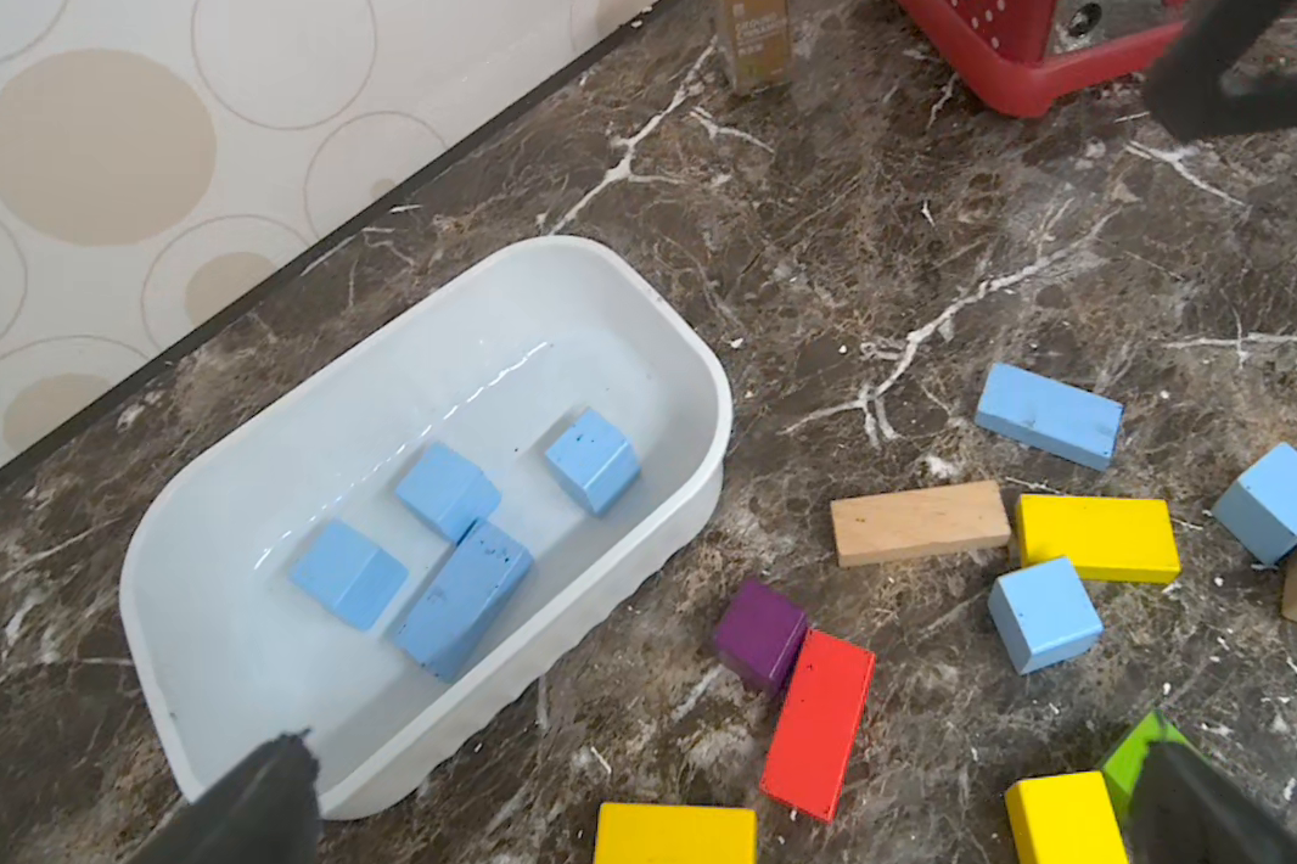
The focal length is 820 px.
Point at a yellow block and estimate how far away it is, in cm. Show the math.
Location: (674, 854)
Endpoints: (595, 850), (755, 859)
Apparent size = √((755 − 595)² + (859 − 850)²) = 160 px
True size ≈ 6.0 cm
Depth = focal length × true size / apparent size = 820 × 6.0 / 160 = 30.8 cm
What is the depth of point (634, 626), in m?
0.36
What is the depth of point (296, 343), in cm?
47.5
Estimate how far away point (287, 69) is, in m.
0.49
